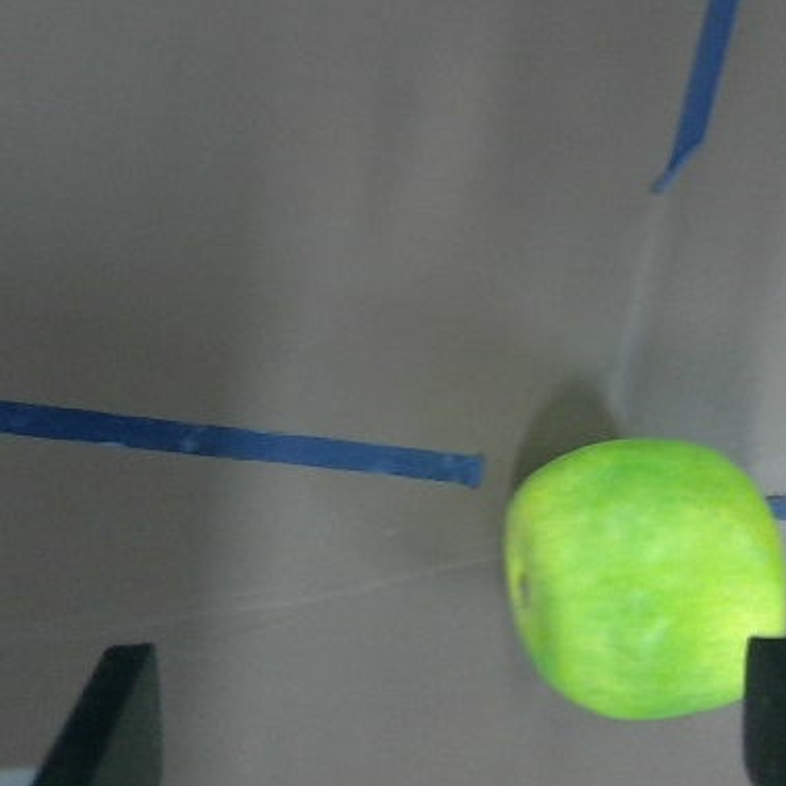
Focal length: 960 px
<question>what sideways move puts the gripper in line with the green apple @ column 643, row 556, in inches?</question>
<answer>2.2 to the right</answer>
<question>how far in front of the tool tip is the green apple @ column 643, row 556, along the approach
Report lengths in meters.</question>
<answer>0.082</answer>
